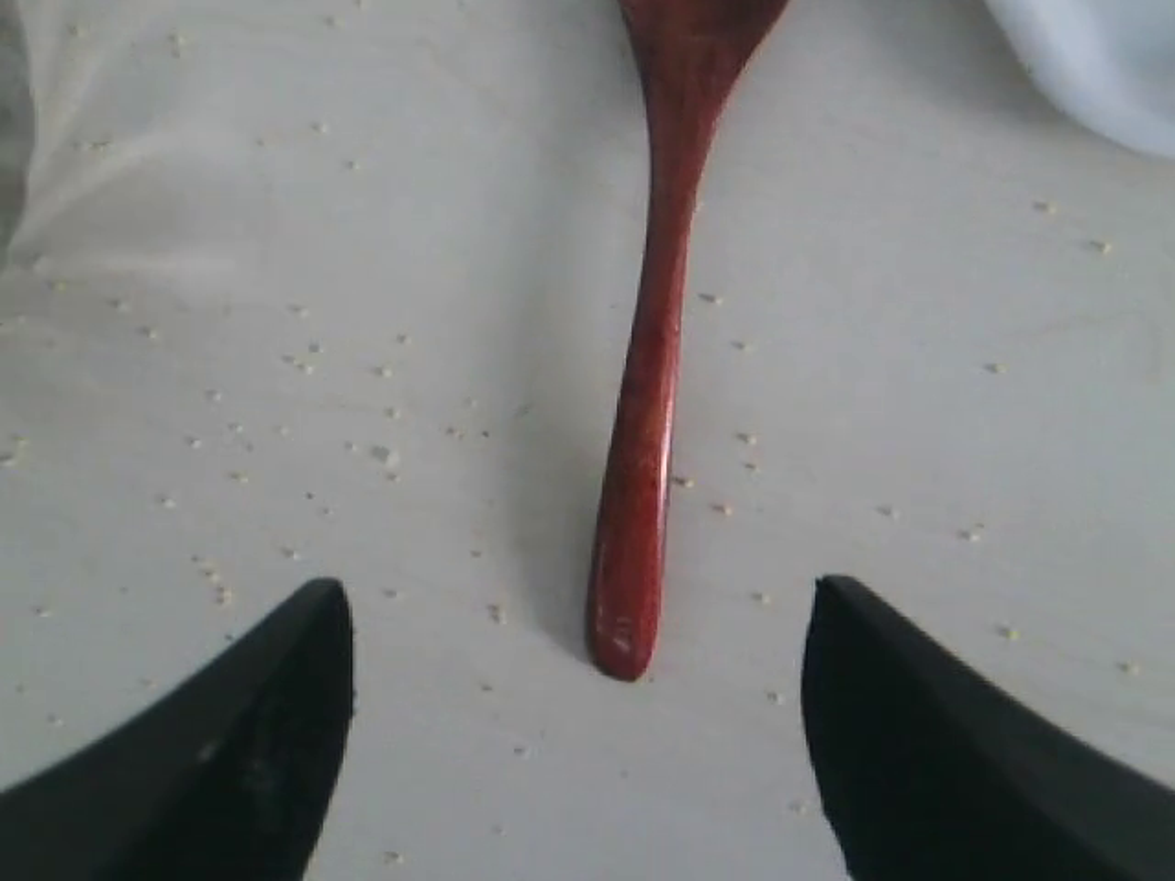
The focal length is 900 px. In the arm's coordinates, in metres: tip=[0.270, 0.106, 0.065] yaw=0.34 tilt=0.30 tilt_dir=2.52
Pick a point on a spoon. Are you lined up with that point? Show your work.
Spoon: at (691, 44)
Going straight down, the gripper lands at: (634, 522)
Offset right in the picture ~ 0.008 m
Offset up in the picture ~ 0.095 m
Picture right, in the arm's axes = (cos(yaw), sin(yaw)) = (cos(0.34), sin(0.34)) = (0.943, 0.333)
Picture up, in the arm's axes = (-sin(yaw), cos(yaw)) = (-0.333, 0.943)
Move = offset right * picture right + offset up * picture up = 0.008 * (0.943, 0.333) + 0.095 * (-0.333, 0.943) = (-0.024, 0.092) m
Goal = tip + move = (0.270, 0.106) + (-0.024, 0.092) = (0.246, 0.198) m
Distance to move = sqrt((-0.024)**2 + 0.092**2) = 0.095 m
Lined up (within 0.02 m)? 0.095 >= 0.02, so no
